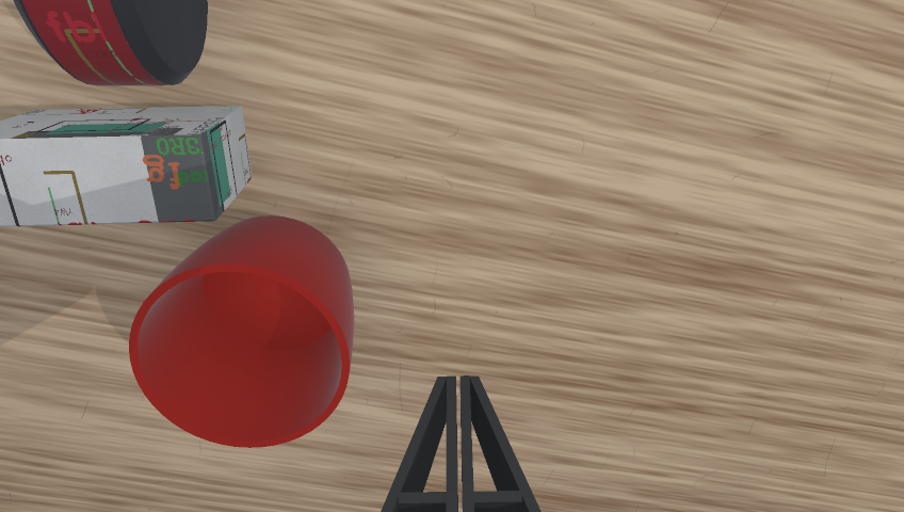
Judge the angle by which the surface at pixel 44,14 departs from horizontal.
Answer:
~24°
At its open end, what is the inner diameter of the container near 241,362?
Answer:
~8.0 centimetres
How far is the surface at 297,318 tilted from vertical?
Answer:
~90°
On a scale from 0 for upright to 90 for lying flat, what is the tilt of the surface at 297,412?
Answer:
~2°
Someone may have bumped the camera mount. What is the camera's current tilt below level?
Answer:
~66°
